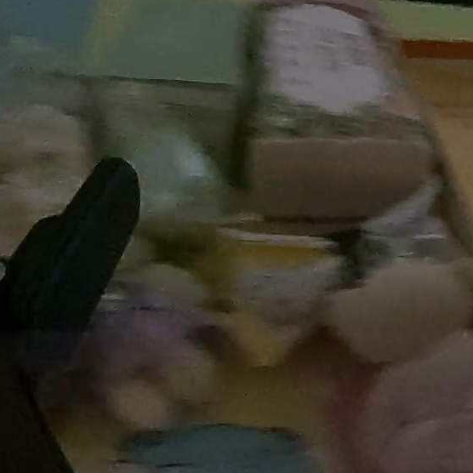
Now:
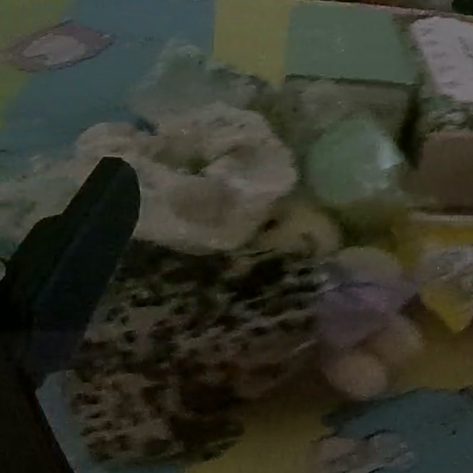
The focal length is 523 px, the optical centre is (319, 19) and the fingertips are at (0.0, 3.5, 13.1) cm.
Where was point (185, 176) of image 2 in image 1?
out of view
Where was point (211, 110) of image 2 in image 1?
[36, 114]
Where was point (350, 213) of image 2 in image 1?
[152, 228]
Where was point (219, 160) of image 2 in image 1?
[26, 168]
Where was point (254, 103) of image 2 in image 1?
[81, 106]
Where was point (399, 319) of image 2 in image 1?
[188, 348]
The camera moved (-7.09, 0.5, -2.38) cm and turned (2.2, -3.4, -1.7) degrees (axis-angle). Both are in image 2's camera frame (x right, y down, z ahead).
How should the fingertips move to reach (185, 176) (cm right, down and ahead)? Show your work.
In image 1: out of view, so can't triangulate
Depth by eye ~ 19.5 cm
Right of the camera ~ -5.3 cm
Down from the camera ~ 6.2 cm
Offset = (right, down, depth) - fingertips = (-5.3, 6.2, 19.5) - (0.0, 3.5, 13.1) = (-5.3, 2.7, 6.4) cm
Between the fingers? no
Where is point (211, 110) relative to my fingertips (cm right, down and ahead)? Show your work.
In image 1: (36, 114)
Lens distortion: too large to triangulate
Depth by eye ~ 24.5 cm
Right of the camera ~ -5.2 cm
Down from the camera ~ 4.4 cm
Offset = (right, down, depth) - fingertips = (-5.2, 4.4, 24.5) - (0.0, 3.5, 13.1) = (-5.2, 0.9, 11.4) cm
Between the fingers? no
